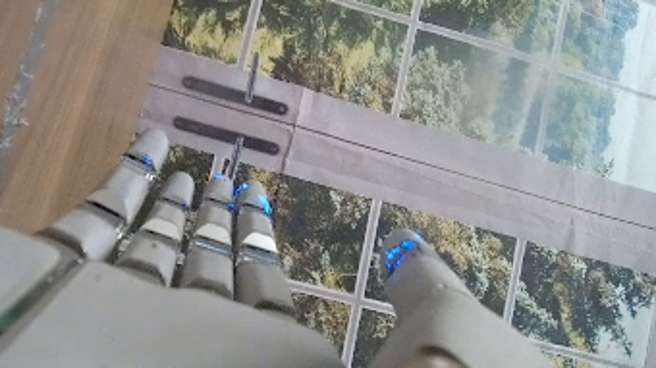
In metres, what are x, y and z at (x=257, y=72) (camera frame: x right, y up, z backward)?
(-0.086, 0.123, -0.508)

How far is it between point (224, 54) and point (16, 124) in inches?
12.44

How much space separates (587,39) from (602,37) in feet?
0.07

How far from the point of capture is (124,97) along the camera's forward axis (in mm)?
391

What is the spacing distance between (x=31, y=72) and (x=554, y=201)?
1.945 ft

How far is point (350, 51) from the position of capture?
1.779ft

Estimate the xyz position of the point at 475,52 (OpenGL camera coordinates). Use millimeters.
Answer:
(184, 155, -582)

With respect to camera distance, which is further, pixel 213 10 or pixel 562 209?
pixel 562 209

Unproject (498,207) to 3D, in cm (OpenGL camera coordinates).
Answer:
(21.1, -2.7, -57.8)

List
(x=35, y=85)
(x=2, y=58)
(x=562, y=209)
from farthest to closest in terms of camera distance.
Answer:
(x=562, y=209) → (x=35, y=85) → (x=2, y=58)

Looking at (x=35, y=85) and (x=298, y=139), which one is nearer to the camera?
(x=35, y=85)

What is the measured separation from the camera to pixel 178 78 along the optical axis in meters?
0.48

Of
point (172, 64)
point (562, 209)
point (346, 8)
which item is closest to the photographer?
point (172, 64)

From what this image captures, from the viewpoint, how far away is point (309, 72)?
526 millimetres

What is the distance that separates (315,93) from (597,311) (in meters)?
0.45

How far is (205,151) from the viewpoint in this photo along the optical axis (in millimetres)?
485

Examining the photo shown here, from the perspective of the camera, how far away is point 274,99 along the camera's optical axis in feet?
1.68

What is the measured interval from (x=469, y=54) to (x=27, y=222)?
52.3 cm

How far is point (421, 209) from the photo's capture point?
55.2 centimetres

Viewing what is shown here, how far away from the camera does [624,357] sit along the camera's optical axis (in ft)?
2.00

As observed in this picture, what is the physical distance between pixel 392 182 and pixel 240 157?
189 mm

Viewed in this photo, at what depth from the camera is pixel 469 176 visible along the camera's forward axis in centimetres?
57.1

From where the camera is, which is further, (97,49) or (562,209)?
(562,209)
